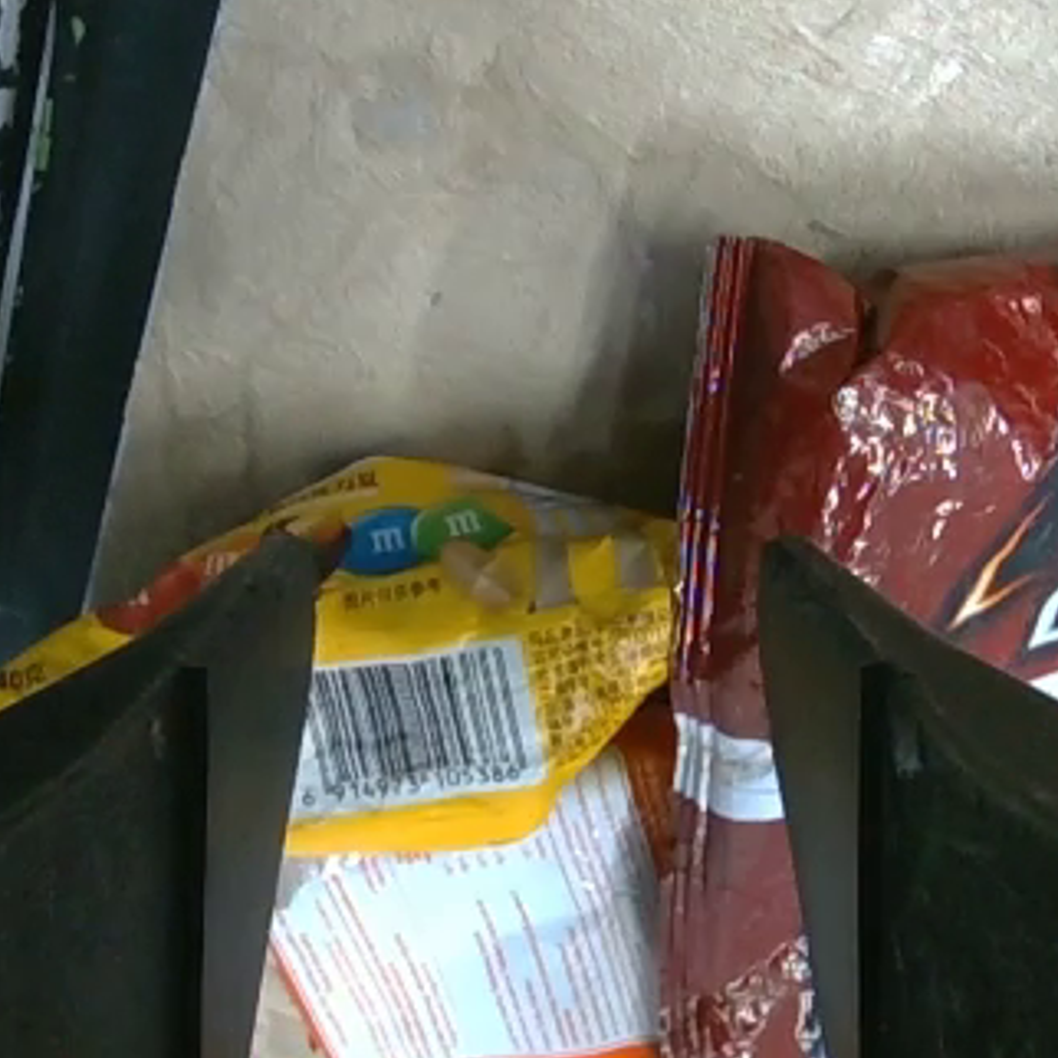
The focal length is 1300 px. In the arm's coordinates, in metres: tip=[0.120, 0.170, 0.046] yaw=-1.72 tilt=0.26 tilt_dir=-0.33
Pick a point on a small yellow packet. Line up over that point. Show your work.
Small yellow packet: pixel (497, 625)
Going straight down, the gripper lands at: (523, 365)
Offset right in the picture ≈ -0.005 m
Offset up in the picture ≈ -0.019 m
Picture right, in the arm's axes = (cos(yaw), sin(yaw)) = (cos(-1.72), sin(-1.72)) = (-0.149, -0.989)
Picture up, in the arm's axes = (-sin(yaw), cos(yaw)) = (0.989, -0.149)
Move = offset right × picture right + offset up × picture up = -0.005 × (-0.149, -0.989) + (-0.019) × (0.989, -0.149) = (-0.018, 0.008) m
Target = tip + move = (0.120, 0.170) + (-0.018, 0.008) = (0.102, 0.178) m
Distance to move = √((-0.018)² + 0.008²) = 0.01970 m
Lined up to begin with (within 0.02 m)? 0.01970 < 0.02, so yes
